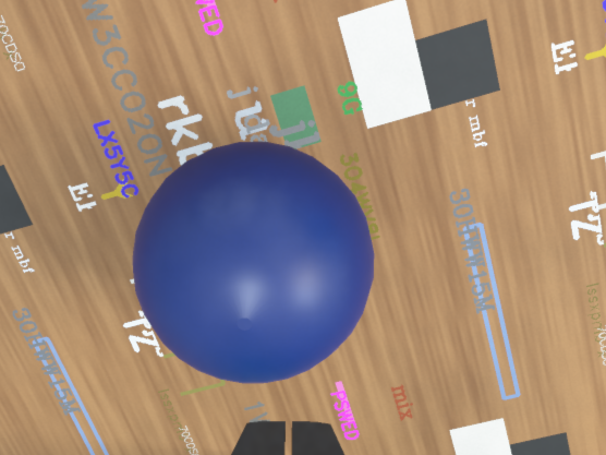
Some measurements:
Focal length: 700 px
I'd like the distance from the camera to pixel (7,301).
24.0 centimeters
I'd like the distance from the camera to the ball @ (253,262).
16.3 centimeters
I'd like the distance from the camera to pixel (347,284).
17.4 centimeters
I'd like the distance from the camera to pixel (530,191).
22.3 centimeters
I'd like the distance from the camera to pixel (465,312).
24.1 centimeters
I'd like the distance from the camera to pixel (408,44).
20.5 centimeters
